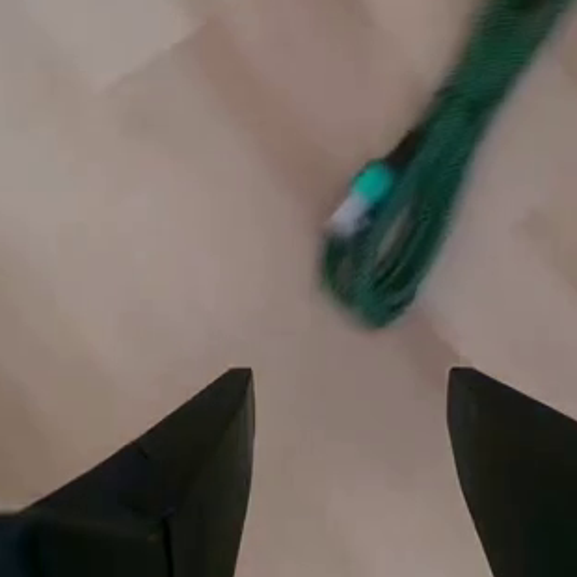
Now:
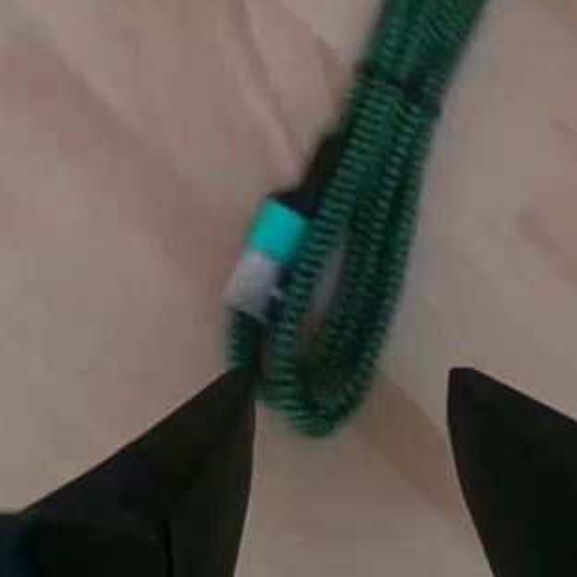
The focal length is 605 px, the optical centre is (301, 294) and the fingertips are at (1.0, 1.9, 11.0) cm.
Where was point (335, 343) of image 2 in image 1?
[390, 273]
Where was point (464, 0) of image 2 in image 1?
[519, 62]
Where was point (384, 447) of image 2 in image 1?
[416, 355]
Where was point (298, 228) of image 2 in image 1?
[388, 180]
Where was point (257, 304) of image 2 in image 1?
[349, 230]
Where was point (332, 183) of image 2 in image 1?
[413, 160]
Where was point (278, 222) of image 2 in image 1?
[373, 175]
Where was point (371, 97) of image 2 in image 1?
[447, 109]
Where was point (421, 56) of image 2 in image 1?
[486, 90]
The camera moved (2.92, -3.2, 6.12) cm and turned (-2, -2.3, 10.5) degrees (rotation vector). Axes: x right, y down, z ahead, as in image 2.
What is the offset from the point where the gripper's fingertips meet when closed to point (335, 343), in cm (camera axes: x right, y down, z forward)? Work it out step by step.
In image 1: (390, 273)
Lens distortion: small
With the camera's turn undone = (390, 273) rotated by (2, 2.3, -10.5) degrees = (408, 233)
Parallax in y = 233 − 343 = -110 px
Pixels from centre = 233 − 294 = -61 px
Depth = (focal length × move down − pixels from centre × move ahead) ÷ parallax = (605 × (-3.2) − (-61) × 6.12) ÷ (-110) = (-1936 − (-373.32)) ÷ (-110) = -1562.68 ÷ (-110) = 14.2 cm
Right of the camera = (x − centre x) × depth ÷ focal length = (335 − 301) × 14.2 ÷ 605 = 0.8 cm
Down from the camera = (y − centre y) × depth ÷ focal length = (343 − 294) × 14.2 ÷ 605 = 1.2 cm
Offset = (right, down, depth) − fingertips = (0.8, 1.2, 14.2) − (1.0, 1.9, 11.0) = (-0.2, -0.7, 3.2) cm
Would closing now pinch that exact spot? no
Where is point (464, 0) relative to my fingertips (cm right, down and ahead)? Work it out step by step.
In image 1: (519, 62)
Lens distortion: small
With the camera's turn undone = (519, 62) rotated by (2, 2.3, -10.5) degrees = (501, -5)
Parallax in x = 501 − 464 = 37 px
Pixels from centre = 501 − 301 = 200 px
Depth = (focal length × move right − pixels from centre × move ahead) ÷ parallax = (605 × 2.92 − 200 × 6.12) ÷ 37 = (1766.6 − 1224) ÷ 37 = 542.6 ÷ 37 = 14.7 cm
Right of the camera = (x − centre x) × depth ÷ focal length = (464 − 301) × 14.7 ÷ 605 = 4.0 cm
Down from the camera = (y − centre y) × depth ÷ focal length = (0 − 294) × 14.7 ÷ 605 = -7.1 cm
Offset = (right, down, depth) − fingertips = (4.0, -7.1, 14.7) − (1.0, 1.9, 11.0) = (3.0, -9.0, 3.7) cm
Would closing now pinch that exact spot? no
